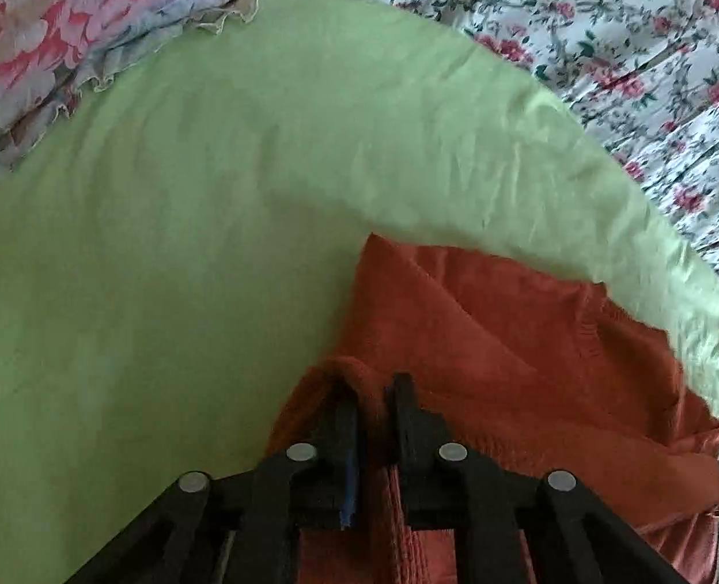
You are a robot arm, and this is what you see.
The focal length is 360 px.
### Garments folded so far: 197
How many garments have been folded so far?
So far, 197 garments have been folded.

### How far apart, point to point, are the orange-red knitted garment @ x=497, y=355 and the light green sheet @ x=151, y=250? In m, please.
0.170 m

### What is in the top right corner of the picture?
It's a white fabric printed with pink-red flowers and dark leaves.

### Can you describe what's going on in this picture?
A black gripper is pinching a fold of a rust-red knitted garment lying on a light green sheet, with floral fabrics in the upper corners.

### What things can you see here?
I can see a rust-red knitted garment, a light green sheet, two floral fabrics and a black two-fingered gripper.

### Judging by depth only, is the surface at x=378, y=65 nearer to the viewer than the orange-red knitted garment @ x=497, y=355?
no

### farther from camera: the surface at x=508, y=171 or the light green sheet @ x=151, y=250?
the surface at x=508, y=171

